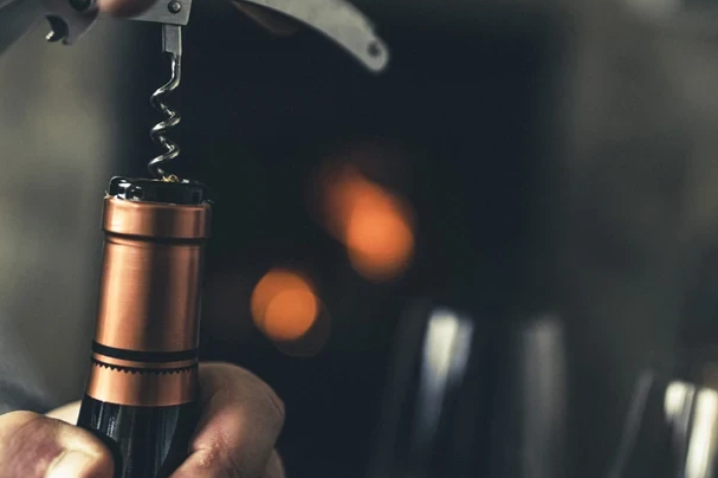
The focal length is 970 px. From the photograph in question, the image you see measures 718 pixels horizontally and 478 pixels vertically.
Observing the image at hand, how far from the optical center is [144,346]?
308mm

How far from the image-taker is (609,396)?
185 centimetres

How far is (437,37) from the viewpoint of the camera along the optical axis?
177 cm

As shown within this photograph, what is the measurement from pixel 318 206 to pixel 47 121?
0.51 m

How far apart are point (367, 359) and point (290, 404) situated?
17 cm

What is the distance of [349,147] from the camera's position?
1837mm

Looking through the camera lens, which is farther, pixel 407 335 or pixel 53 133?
pixel 53 133

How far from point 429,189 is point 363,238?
0.16m

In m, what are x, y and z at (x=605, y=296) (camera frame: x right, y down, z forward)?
(0.47, 0.11, 1.82)

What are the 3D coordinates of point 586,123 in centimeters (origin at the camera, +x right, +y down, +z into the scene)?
(42, -21, 177)

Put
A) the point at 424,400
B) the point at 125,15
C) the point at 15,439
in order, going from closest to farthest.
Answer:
the point at 125,15 < the point at 15,439 < the point at 424,400

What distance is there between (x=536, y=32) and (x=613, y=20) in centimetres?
14

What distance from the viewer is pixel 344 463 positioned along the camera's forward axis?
190 centimetres

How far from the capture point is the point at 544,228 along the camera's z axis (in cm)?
180

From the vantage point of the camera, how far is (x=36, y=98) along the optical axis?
1.74 meters

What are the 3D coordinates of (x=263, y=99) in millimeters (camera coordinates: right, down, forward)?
(-178, -259, 1811)

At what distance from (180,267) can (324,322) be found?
62.4 inches

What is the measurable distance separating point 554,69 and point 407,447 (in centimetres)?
126

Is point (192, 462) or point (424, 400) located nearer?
point (192, 462)

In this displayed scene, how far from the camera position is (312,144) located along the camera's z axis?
1.83 meters

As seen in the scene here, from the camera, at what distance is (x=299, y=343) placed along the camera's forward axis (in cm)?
189

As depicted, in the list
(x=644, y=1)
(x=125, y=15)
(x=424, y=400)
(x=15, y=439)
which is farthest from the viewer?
(x=644, y=1)

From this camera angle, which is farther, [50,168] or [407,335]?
[50,168]
